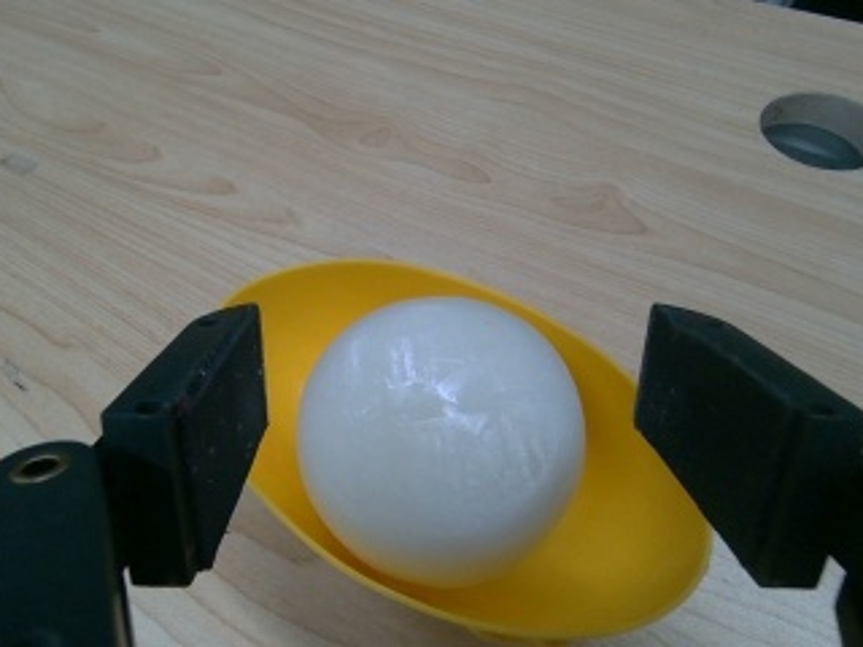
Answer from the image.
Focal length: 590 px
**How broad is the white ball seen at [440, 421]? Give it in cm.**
I'd estimate 6.3 centimeters.

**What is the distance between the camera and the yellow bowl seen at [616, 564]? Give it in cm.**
It's roughly 12.8 centimeters from the lens.

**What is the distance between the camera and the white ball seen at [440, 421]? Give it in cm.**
Roughly 12.4 centimeters from the viewpoint.

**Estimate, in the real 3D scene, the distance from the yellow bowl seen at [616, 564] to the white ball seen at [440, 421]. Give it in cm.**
Straight line: 5.0 centimeters.

